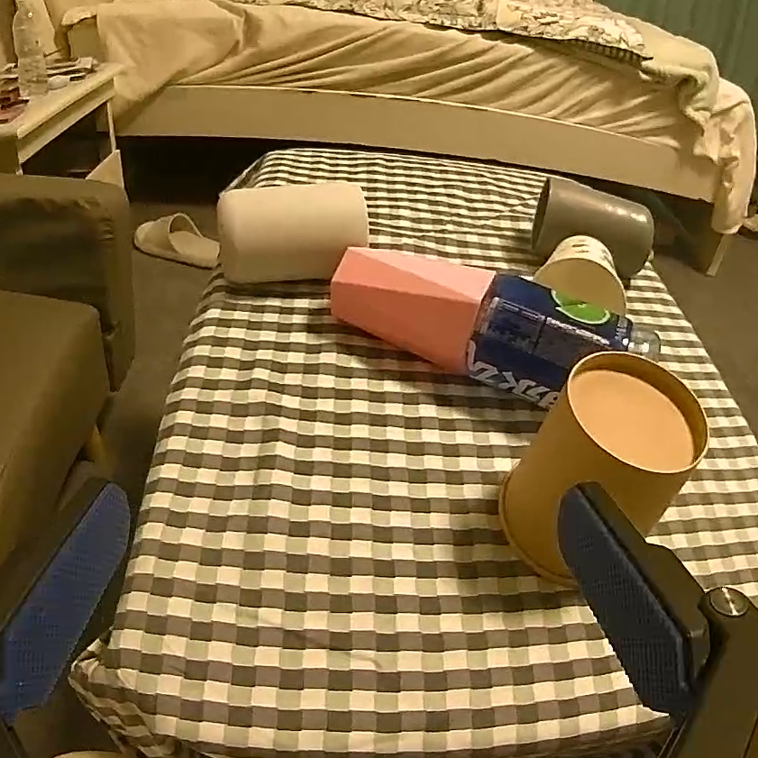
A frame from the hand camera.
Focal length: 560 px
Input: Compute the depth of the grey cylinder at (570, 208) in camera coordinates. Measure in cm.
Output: 42.2
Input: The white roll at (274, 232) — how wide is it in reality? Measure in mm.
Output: 66
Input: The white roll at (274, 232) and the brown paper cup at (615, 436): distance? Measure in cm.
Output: 24.8
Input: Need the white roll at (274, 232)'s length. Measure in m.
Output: 0.100
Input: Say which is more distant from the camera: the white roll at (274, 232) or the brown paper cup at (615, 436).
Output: white roll
